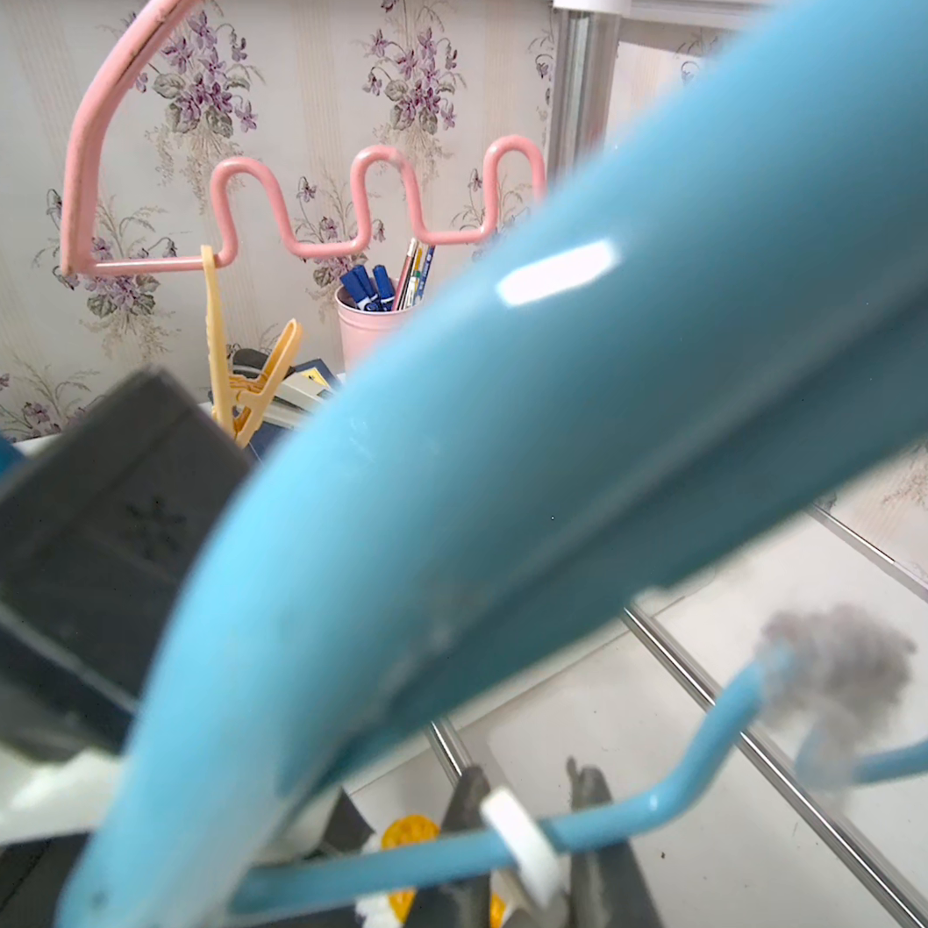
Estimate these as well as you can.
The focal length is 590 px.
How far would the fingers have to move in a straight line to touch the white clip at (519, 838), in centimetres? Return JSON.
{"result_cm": 1.7}

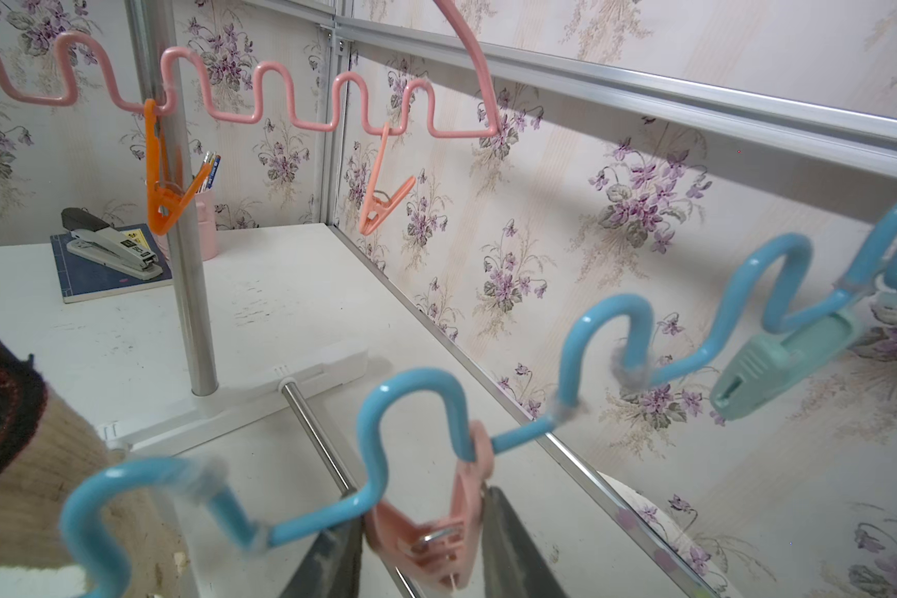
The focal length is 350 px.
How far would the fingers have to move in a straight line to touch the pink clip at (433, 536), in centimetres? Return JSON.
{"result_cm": 1.6}

